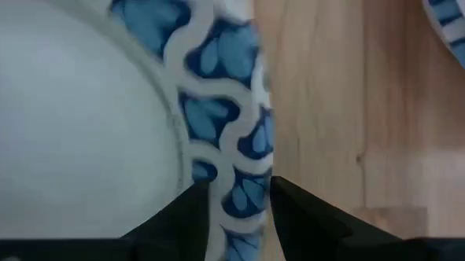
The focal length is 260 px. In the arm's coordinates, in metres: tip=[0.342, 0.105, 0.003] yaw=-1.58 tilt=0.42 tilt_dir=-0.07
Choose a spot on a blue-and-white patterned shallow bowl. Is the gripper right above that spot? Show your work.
Blue-and-white patterned shallow bowl: at (444, 20)
Going straight down, the gripper lands at: (239, 188)
Gap right in the image: about 0.097 m
Gap up in the image: about 0.078 m
Image right, in the arm's axes = (cos(yaw), sin(yaw)) = (cos(-1.58), sin(-1.58)) = (-0.009, -1.000)
Image up, in the arm's axes = (-sin(yaw), cos(yaw)) = (1.000, -0.009)
Move = gap right * image right + gap up * image up = 0.097 * (-0.009, -1.000) + 0.078 * (1.000, -0.009) = (0.077, -0.098) m
New position = tip + move = (0.342, 0.105) + (0.077, -0.098) = (0.419, 0.007) m
Distance to move = sqrt(0.077^2 + (-0.098)^2) = 0.125 m
Lined up (within 0.02 m)? 0.125 >= 0.02, so no
